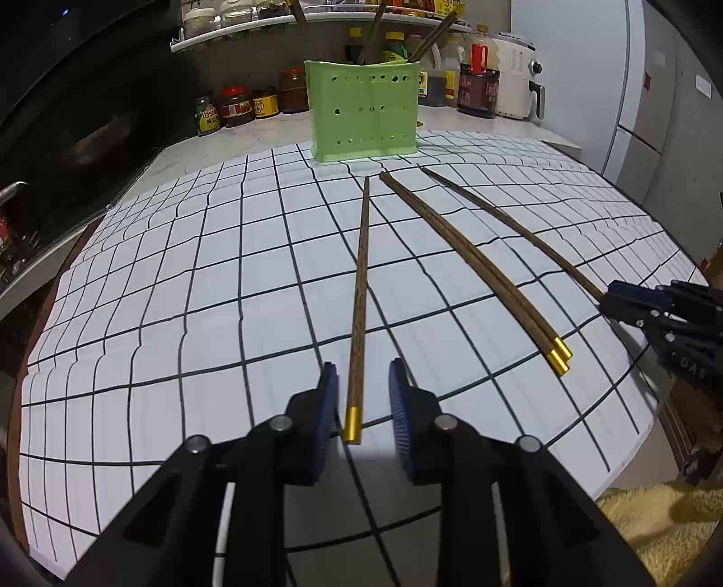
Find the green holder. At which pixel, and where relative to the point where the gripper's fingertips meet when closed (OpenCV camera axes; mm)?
(365, 117), offset (7, -264, 156)

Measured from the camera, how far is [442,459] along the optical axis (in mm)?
65

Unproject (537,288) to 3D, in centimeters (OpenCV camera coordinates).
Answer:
(12.4, -1.1, 16.8)

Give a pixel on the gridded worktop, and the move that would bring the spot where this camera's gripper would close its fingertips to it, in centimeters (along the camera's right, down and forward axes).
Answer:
(181,316), offset (-11.9, -2.7, 2.7)

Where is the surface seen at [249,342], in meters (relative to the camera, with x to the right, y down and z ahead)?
(-0.062, 0.021, 0.145)

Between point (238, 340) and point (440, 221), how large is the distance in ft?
0.578

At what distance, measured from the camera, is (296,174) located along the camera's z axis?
0.942ft

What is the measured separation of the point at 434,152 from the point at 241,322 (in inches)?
13.32

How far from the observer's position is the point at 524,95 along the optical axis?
0.574 meters

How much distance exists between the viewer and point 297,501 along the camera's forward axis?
0.094 m

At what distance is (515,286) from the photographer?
6.54 inches

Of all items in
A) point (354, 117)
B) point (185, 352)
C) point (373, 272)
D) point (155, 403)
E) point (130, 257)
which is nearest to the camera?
point (155, 403)

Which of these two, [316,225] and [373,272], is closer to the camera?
[373,272]

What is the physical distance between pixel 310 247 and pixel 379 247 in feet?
0.165

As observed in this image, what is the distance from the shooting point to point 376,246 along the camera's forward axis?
0.199 meters

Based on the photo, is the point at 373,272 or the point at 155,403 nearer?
the point at 155,403

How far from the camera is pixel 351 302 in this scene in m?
0.164

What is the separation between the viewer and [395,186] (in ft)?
0.855

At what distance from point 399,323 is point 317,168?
23.3 cm
